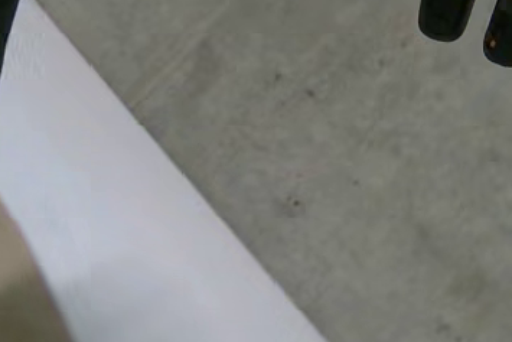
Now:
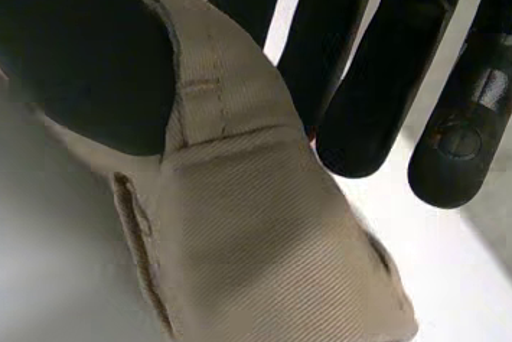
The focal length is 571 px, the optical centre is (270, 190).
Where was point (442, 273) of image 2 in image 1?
[240, 329]
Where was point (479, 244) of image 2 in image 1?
[279, 293]
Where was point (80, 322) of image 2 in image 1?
out of view
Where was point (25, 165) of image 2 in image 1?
out of view
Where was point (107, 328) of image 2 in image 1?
out of view
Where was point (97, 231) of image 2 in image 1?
out of view
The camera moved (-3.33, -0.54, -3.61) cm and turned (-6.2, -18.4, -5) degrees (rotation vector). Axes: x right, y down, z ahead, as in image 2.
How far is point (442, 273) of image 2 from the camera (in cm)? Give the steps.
In image 1: (240, 329)
Lens distortion: small
With the camera's turn undone = (240, 329) rotated by (6.2, 18.4, 5) degrees = (416, 273)
Shift in x = 416 - 442 = -26 px
Pixels from centre = 416 - 270 = 146 px
Depth = (focal length × move right - pixels from centre × move ahead) / shift = (571 × (-3.33) - 146 × (-3.61)) / (-26) = (-1901.43 - (-527.06)) / (-26) = -1374.37 / (-26) = 52.9 cm
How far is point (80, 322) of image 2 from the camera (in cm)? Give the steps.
In image 1: out of view, so can't triangulate
Estimated depth ≈ 26.1 cm
